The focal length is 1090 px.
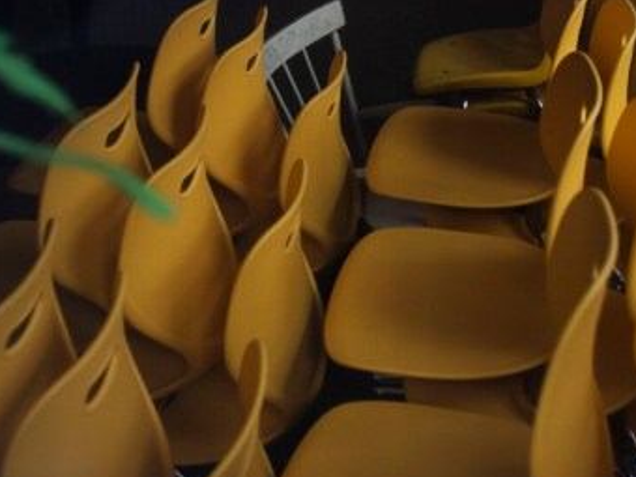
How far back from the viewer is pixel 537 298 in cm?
192

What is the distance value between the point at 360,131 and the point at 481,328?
1201 mm

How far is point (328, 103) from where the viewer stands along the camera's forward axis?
6.86ft

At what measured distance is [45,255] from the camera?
1.35 metres

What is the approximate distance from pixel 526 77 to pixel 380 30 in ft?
5.99

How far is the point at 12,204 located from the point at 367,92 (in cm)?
205

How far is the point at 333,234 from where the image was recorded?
2.21 m

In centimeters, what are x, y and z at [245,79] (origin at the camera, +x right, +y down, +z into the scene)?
(-15, -33, 226)

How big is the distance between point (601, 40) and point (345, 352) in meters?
1.04

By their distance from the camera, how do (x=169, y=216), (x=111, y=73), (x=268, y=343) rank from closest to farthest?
(x=169, y=216)
(x=268, y=343)
(x=111, y=73)

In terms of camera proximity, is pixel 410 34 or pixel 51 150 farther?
pixel 410 34

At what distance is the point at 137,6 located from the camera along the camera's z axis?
13.9 feet

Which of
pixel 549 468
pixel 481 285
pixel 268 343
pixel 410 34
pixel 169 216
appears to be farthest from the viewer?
pixel 410 34

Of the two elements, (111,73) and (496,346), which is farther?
(111,73)

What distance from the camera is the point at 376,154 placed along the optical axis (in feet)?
8.27

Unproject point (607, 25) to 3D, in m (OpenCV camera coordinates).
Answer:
(0.64, -0.47, 2.35)

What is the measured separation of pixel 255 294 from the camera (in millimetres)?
1572

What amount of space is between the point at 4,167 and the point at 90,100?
0.62 metres

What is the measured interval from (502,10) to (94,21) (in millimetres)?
2123

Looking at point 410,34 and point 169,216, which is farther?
point 410,34

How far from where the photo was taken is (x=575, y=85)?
204 centimetres

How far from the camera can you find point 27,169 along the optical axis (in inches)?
79.6

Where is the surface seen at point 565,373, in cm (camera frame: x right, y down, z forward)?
(27, 15, 119)
